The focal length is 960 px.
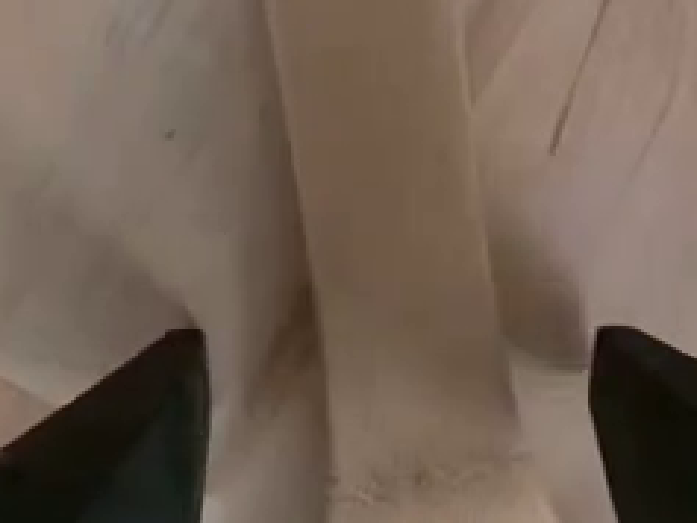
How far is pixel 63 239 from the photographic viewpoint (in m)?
0.110

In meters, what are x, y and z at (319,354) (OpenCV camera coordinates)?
(-0.004, 0.011, 0.115)

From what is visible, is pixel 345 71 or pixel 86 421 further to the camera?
pixel 345 71

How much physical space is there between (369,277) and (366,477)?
0.024 meters

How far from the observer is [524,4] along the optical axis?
0.108m

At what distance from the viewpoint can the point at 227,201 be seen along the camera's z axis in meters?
0.110

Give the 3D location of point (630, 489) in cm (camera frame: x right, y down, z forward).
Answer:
(2.8, 2.3, 9.8)

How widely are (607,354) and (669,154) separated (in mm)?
27

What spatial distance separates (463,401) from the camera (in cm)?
11.5

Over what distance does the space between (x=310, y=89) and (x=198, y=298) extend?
28 mm

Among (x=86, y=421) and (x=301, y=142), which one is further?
(x=301, y=142)

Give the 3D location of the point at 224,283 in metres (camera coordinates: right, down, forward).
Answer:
(-0.015, 0.002, 0.113)

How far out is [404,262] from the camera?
0.111m

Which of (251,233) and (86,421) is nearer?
(86,421)

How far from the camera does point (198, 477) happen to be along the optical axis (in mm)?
99

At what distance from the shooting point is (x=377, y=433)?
0.114 meters

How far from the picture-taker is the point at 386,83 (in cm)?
10.6

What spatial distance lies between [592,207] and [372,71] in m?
0.031

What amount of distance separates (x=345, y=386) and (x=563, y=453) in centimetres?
2.9

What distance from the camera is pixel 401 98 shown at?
10.7cm
